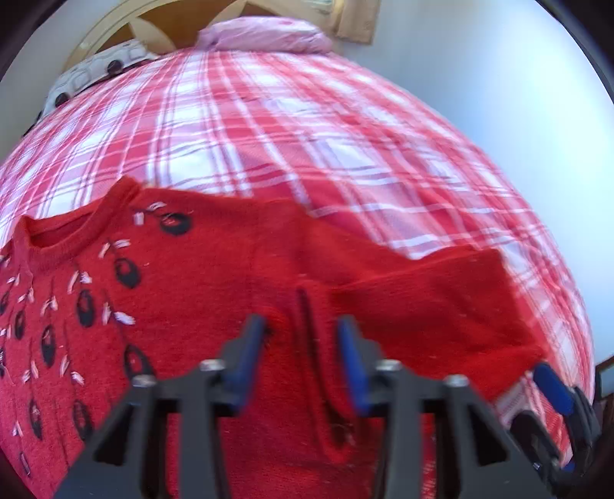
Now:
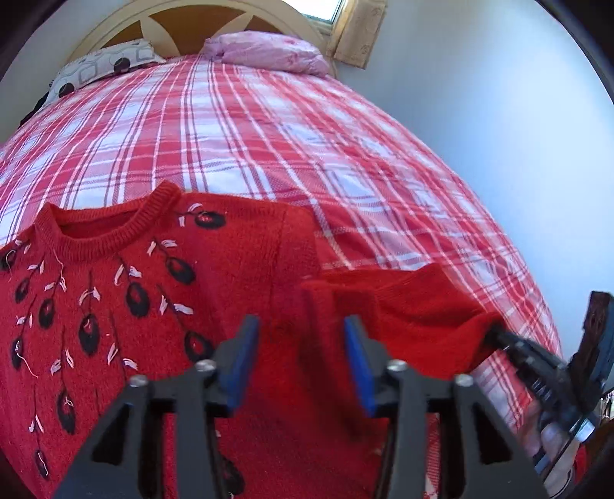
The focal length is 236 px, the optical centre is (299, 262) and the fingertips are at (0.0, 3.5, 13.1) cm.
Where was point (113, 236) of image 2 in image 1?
[71, 240]
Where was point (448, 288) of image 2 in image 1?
[472, 277]
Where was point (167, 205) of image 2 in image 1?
[124, 201]
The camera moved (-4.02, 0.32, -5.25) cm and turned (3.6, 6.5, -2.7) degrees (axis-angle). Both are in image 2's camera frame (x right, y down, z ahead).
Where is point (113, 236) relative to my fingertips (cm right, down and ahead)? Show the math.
Match in image 1: (71, 240)
Lens distortion: too large to triangulate
Estimated depth ~ 15.8 cm
Right of the camera ~ -16.4 cm
Down from the camera ~ -2.3 cm
From the fingertips = (right, down, depth) - fingertips = (-16.4, -2.3, 15.8) - (0.0, 3.5, 13.1) = (-16.4, -5.8, 2.7) cm
Between the fingers? no
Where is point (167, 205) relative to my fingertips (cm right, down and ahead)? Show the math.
Match in image 1: (124, 201)
Lens distortion: too large to triangulate
Estimated depth ~ 19.3 cm
Right of the camera ~ -12.5 cm
Down from the camera ~ -5.4 cm
From the fingertips = (right, down, depth) - fingertips = (-12.5, -5.4, 19.3) - (0.0, 3.5, 13.1) = (-12.5, -8.9, 6.2) cm
Between the fingers? no
